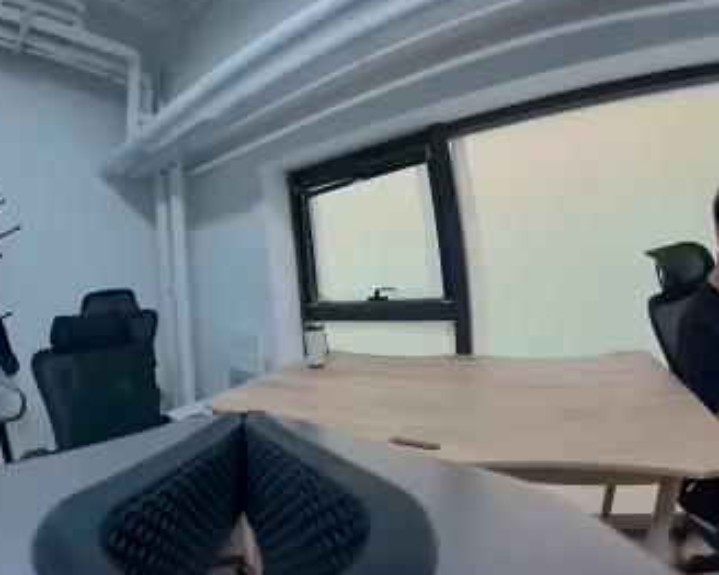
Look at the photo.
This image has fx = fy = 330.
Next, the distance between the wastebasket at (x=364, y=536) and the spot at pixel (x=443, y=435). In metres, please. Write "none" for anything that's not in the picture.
none
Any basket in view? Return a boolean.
False
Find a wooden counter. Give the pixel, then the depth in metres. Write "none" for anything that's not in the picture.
(x=509, y=411), 0.88 m
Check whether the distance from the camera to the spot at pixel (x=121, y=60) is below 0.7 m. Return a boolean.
False
